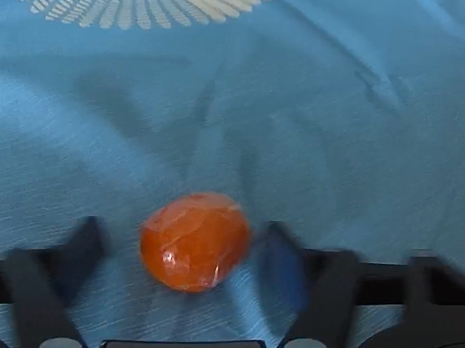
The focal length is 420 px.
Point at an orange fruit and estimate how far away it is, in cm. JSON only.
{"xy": [195, 239], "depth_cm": 13.4}
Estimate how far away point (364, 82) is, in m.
0.252
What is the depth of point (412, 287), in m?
0.072
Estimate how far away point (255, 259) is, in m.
0.150
